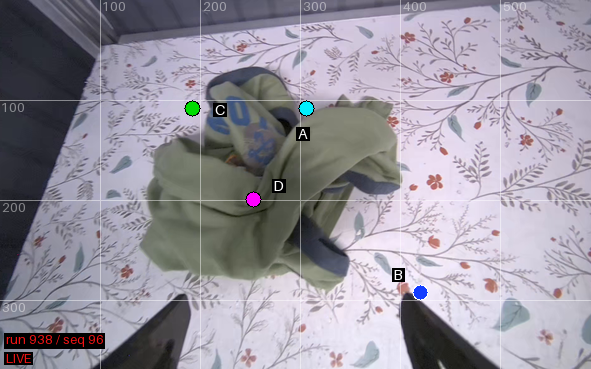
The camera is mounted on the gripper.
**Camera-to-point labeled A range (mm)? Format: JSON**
{"value_mm": 277}

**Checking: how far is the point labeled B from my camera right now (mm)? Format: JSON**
{"value_mm": 202}

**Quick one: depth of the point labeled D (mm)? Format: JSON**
{"value_mm": 187}

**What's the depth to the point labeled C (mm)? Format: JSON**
{"value_mm": 300}

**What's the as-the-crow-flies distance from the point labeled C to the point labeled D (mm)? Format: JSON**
{"value_mm": 194}

